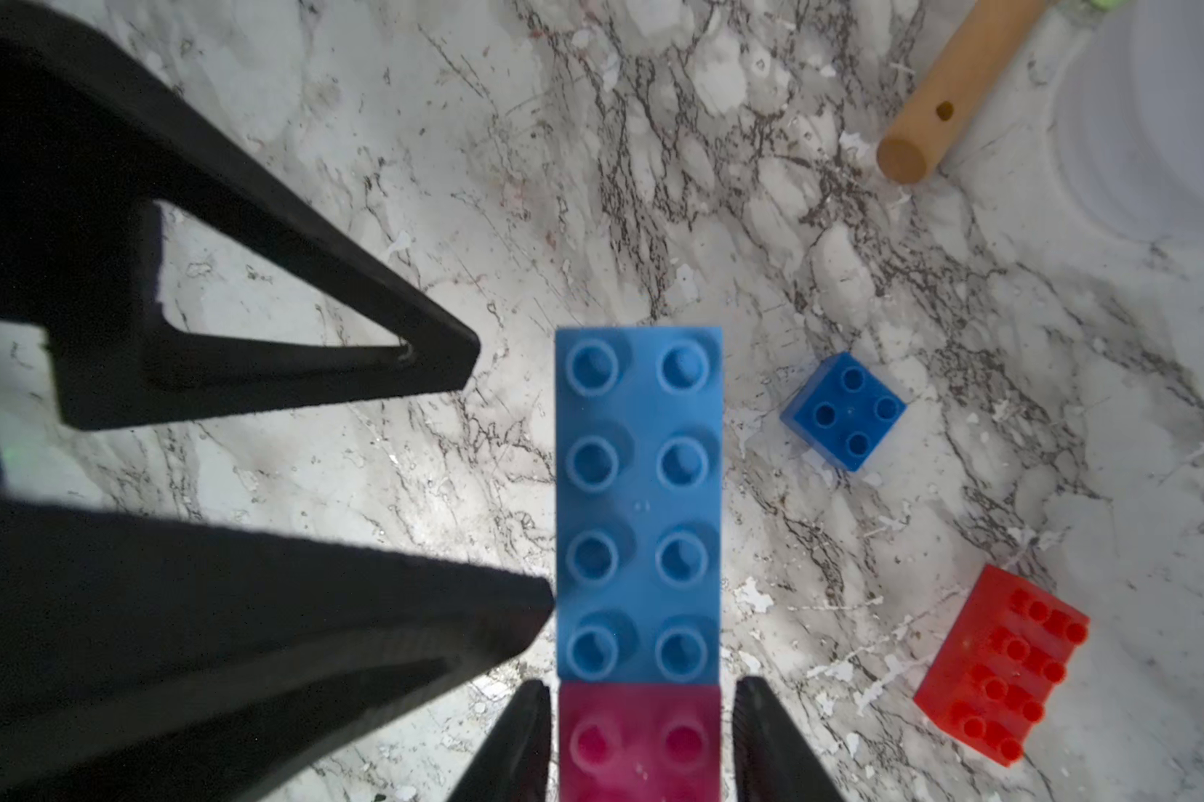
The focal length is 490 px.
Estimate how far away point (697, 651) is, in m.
0.084
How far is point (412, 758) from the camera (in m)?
0.214
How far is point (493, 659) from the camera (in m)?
0.077
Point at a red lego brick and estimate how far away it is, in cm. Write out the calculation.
Pixel: (997, 670)
Endpoints: (960, 739), (1042, 591)
Apparent span = √((1042 − 960)² + (739 − 591)²) = 169 px
Actual span ≈ 6.1 cm
Distance = focal length × actual span ÷ apparent span = 490 × 6.1 ÷ 169 = 17.7 cm
